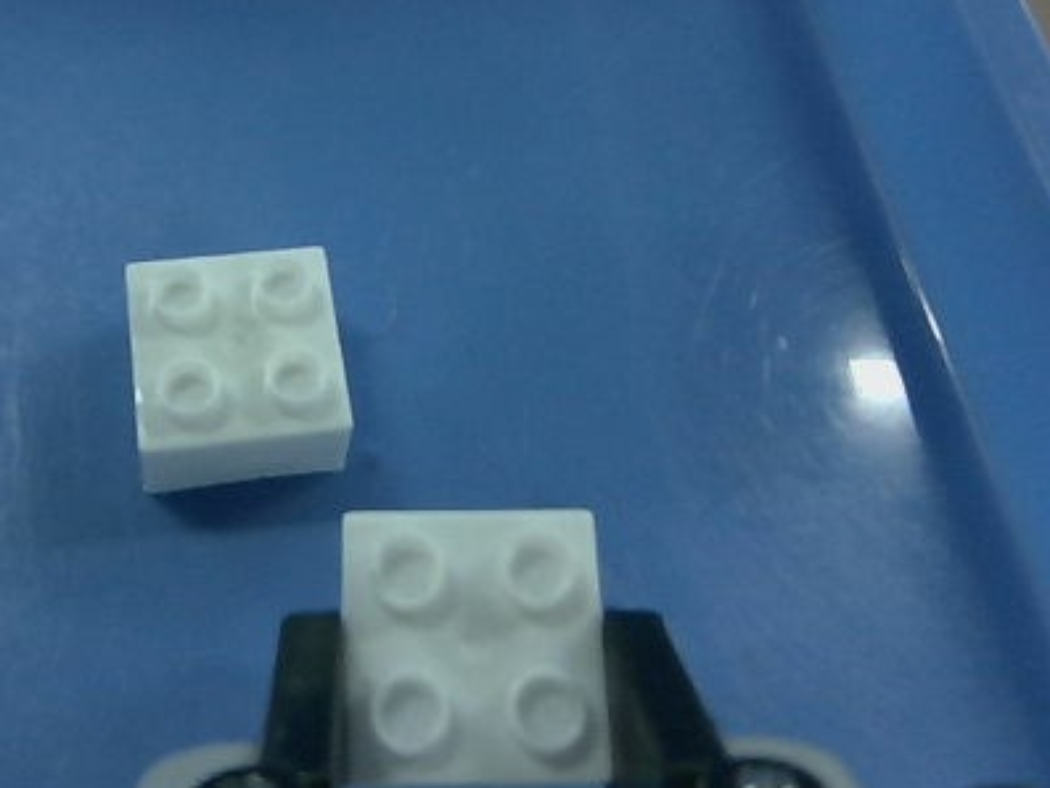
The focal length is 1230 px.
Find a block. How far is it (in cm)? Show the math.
Location: (472, 614)
Opposite edges: (472, 514), (478, 784)
Apparent span = √((478 − 472)² + (784 − 514)²) = 270 px
Actual span ≈ 3.1 cm
Depth = focal length × actual span / apparent span = 1230 × 3.1 / 270 = 14.1 cm
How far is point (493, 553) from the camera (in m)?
0.152
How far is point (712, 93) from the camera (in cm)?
25.1
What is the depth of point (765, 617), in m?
0.198
